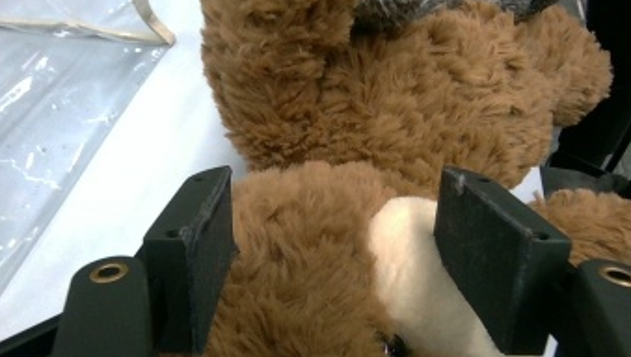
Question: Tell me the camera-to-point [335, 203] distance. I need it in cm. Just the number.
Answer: 12.6

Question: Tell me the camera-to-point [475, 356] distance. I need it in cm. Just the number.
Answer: 9.3

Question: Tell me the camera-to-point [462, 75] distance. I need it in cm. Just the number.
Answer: 18.2

